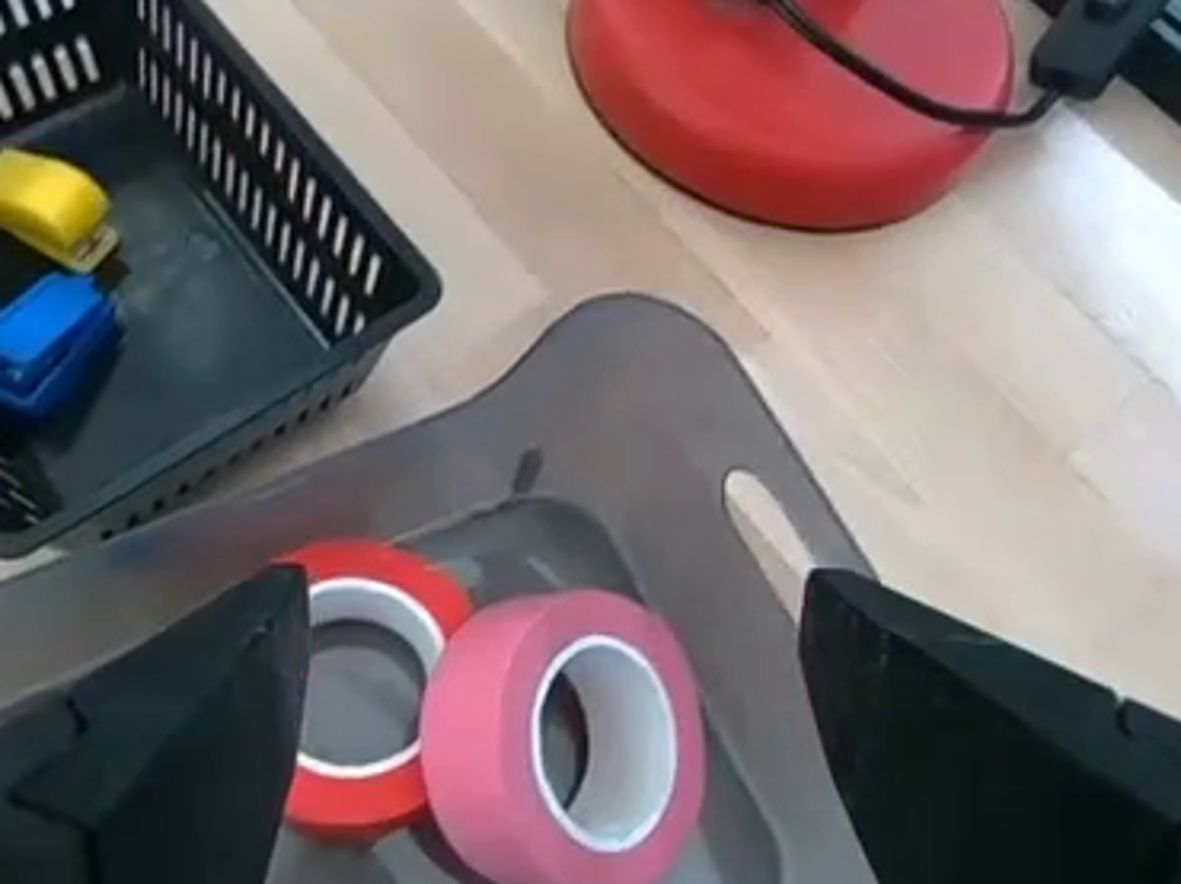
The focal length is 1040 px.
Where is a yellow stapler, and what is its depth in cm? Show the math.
Location: (36, 196)
Edges: (22, 243), (71, 164)
Span in pixels = √((71 - 22)² + (243 - 164)²) = 93 px
True span ≈ 2.6 cm
Depth = focal length × true span / span in pixels = 1040 × 2.6 / 93 = 29.1 cm
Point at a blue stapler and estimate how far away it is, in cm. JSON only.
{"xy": [43, 339], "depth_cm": 25.4}
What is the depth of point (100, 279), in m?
0.288
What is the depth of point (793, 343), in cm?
31.0
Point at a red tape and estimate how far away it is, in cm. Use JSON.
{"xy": [362, 687], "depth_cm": 23.9}
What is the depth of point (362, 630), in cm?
24.4
